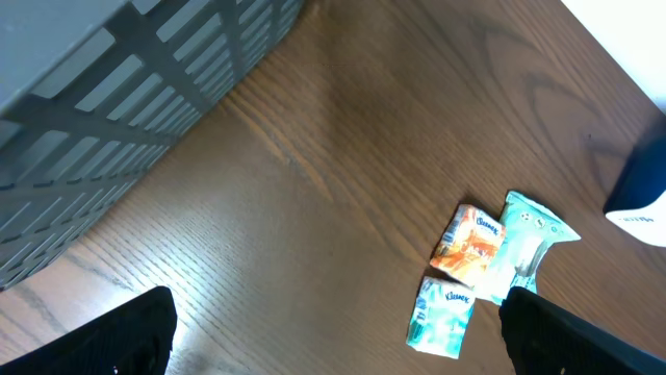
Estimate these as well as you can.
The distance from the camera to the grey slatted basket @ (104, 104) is 126 mm.
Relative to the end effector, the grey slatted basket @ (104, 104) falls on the left.
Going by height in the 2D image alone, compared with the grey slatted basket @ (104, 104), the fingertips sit lower.
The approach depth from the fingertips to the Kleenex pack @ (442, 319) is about 176 mm.
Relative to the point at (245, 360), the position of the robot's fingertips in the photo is higher.
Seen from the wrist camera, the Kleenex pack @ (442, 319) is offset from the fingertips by 110 mm to the right.
